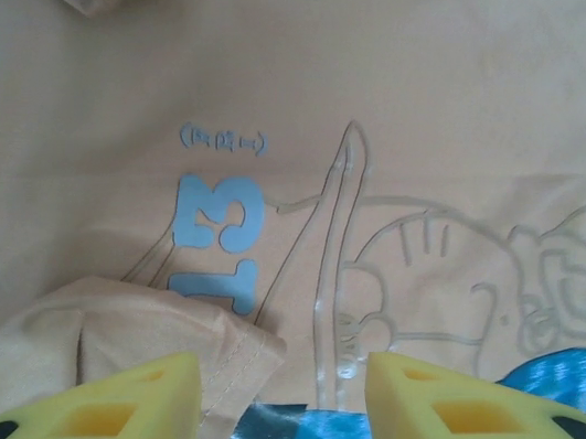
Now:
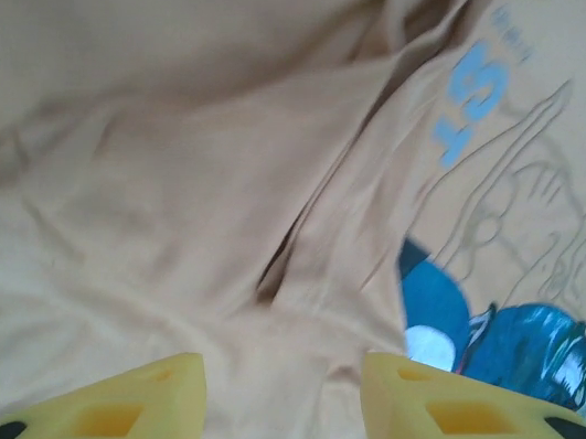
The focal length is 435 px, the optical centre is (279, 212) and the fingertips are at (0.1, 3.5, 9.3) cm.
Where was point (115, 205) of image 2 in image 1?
out of view
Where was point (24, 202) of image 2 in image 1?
out of view
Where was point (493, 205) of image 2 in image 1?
[360, 306]
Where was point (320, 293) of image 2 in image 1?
out of view
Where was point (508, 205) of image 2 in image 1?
[382, 293]
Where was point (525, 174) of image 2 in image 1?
[378, 246]
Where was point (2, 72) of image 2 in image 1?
out of view
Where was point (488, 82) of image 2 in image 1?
[230, 204]
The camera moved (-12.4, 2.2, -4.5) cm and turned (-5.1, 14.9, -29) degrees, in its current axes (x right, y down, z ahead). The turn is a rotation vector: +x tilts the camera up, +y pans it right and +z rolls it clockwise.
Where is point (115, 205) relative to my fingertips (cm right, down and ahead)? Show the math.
In image 1: out of view, so can't triangulate
Estimated depth: about 13.5 cm
Right of the camera = (x - centre x) * depth / focal length = (115 - 279) * 13.5 / 435 = -5.1 cm
Down from the camera = (y - centre y) * depth / focal length = (205 - 212) * 13.5 / 435 = -0.2 cm
From the fingertips = (right, down, depth) - fingertips = (-5.1, -0.2, 13.5) - (0.1, 3.5, 9.3) = (-5.2, -3.7, 4.2) cm
Is that point where the fingertips would close? no
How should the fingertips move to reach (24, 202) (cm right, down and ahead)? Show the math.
In image 1: out of view, so can't triangulate
Estimated depth: about 12.5 cm
Right of the camera = (x - centre x) * depth / focal length = (24 - 279) * 12.5 / 435 = -7.3 cm
Down from the camera = (y - centre y) * depth / focal length = (202 - 212) * 12.5 / 435 = -0.3 cm
From the fingertips = (right, down, depth) - fingertips = (-7.3, -0.3, 12.5) - (0.1, 3.5, 9.3) = (-7.4, -3.8, 3.2) cm
Is that point where the fingertips would close? no
